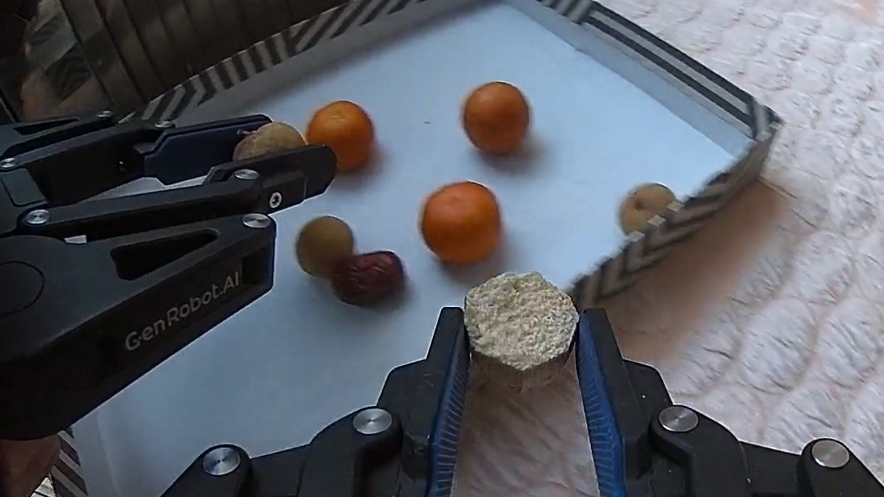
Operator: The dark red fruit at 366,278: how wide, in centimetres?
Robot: Roughly 1.8 cm
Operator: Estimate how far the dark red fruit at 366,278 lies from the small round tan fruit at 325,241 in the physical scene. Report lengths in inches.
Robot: Roughly 0.9 in
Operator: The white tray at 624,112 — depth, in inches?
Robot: Roughly 9.9 in
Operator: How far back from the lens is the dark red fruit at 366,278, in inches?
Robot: Roughly 7.0 in
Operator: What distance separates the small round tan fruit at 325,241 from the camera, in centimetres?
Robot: Roughly 18.2 cm
